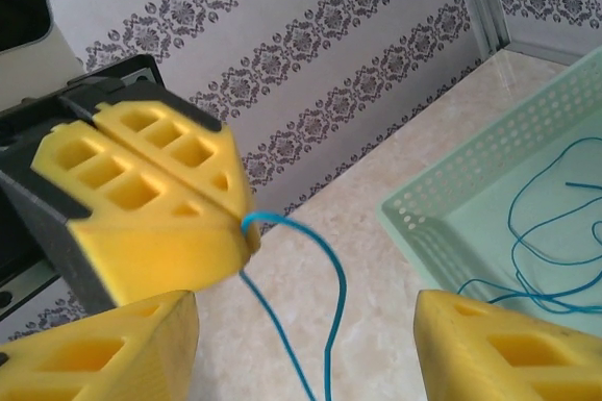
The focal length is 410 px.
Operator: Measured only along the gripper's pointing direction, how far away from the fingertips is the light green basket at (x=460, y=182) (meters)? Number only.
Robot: 0.363
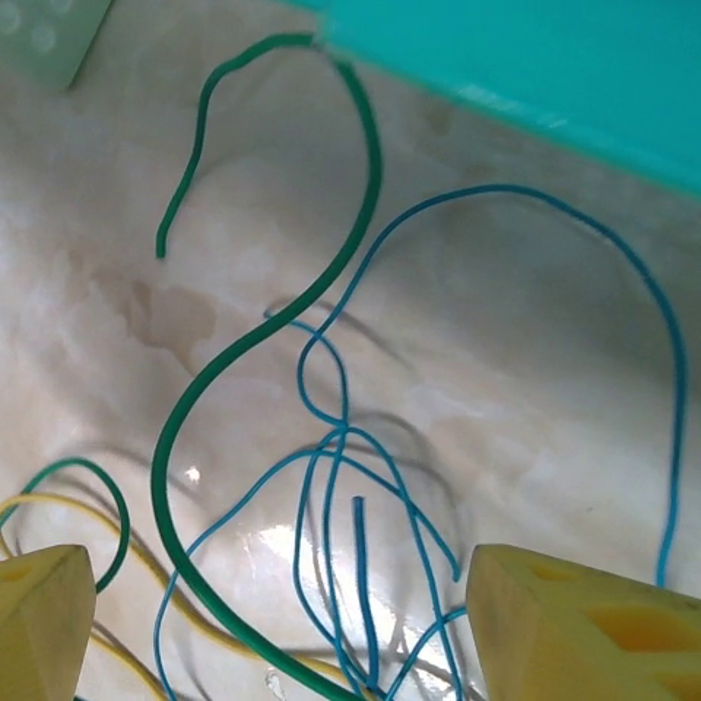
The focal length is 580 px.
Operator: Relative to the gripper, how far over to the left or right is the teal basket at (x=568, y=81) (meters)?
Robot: right 0.027
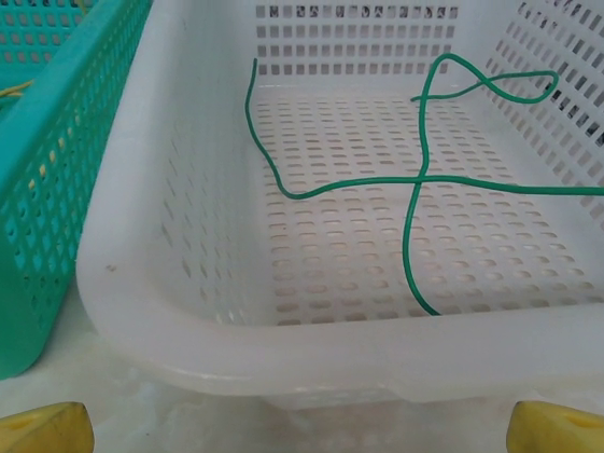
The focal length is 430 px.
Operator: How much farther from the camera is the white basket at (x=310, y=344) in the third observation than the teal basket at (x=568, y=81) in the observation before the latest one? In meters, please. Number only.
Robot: 0.023
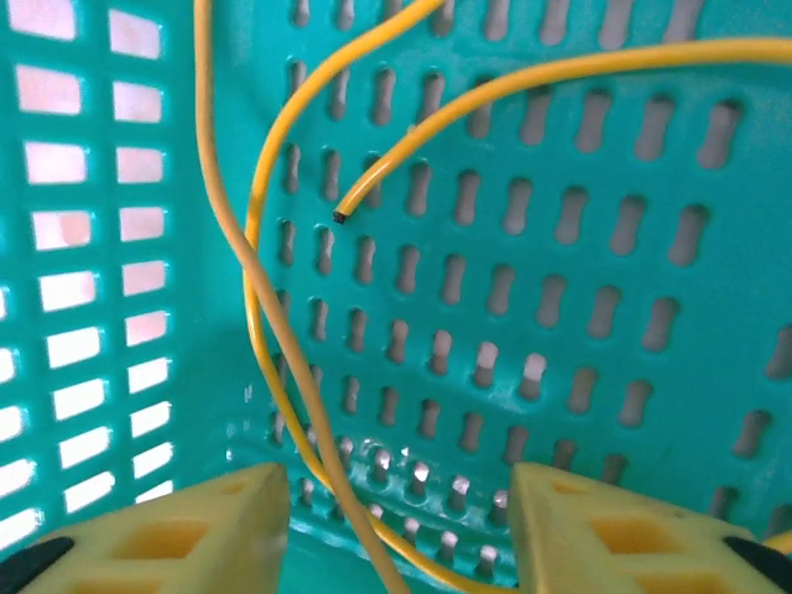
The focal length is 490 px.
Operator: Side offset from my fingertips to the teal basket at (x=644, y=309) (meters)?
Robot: right 0.040
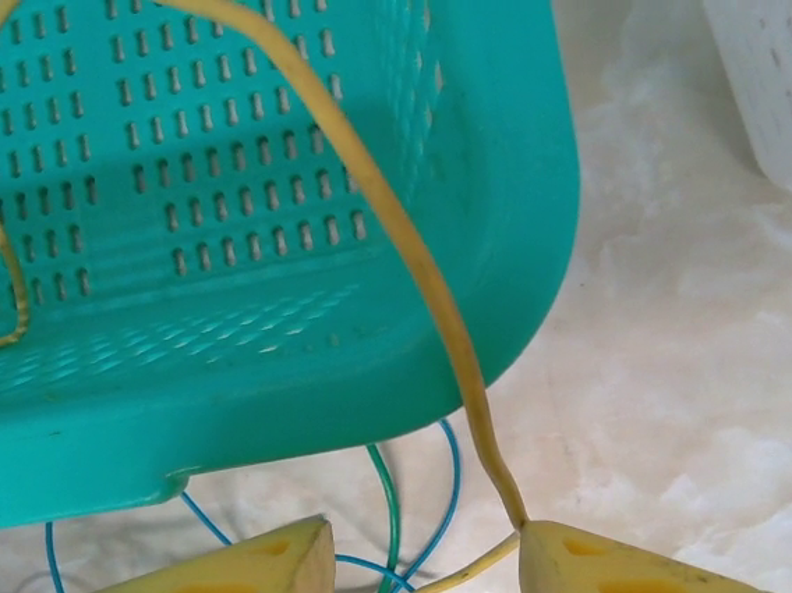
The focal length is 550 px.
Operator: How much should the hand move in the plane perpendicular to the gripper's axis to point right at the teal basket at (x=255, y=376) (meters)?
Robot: left 0.024, then up 0.035
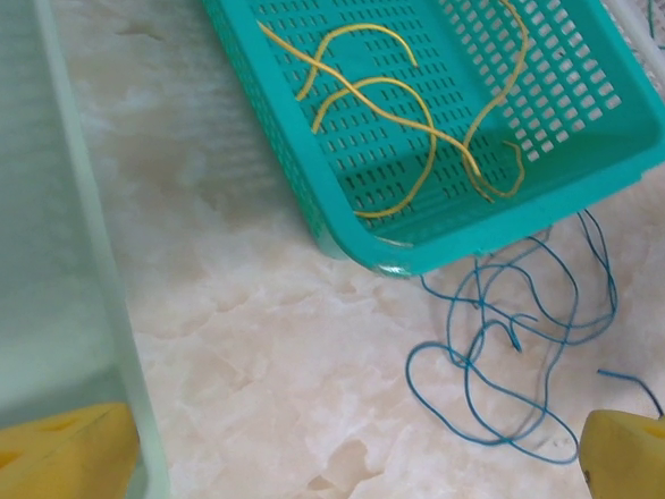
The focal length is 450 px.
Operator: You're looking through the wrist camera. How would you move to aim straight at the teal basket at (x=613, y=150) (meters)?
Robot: right 0.176, then up 0.010
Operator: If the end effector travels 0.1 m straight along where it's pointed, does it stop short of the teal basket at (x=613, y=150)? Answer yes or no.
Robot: yes
